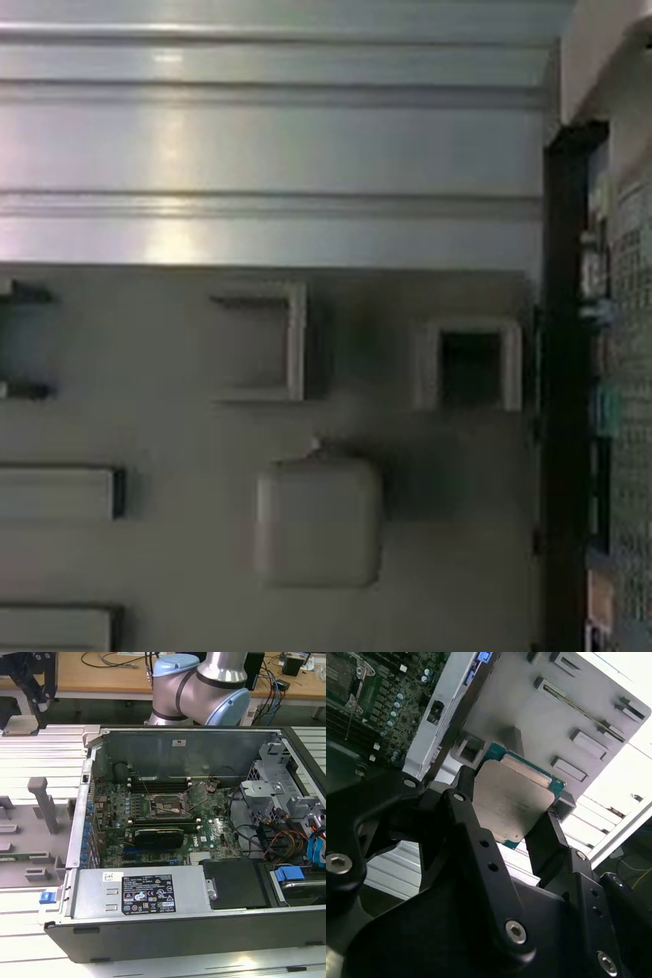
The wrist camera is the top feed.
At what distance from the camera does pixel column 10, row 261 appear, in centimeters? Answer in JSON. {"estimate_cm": 43.2}
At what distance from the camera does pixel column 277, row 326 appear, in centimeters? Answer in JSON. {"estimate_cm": 42.2}
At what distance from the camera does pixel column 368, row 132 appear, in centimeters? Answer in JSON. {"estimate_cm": 43.1}
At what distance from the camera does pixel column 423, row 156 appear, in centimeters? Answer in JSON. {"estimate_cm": 43.0}
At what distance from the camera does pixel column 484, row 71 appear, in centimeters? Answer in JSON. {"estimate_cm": 43.1}
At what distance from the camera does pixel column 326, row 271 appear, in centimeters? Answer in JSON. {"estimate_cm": 42.5}
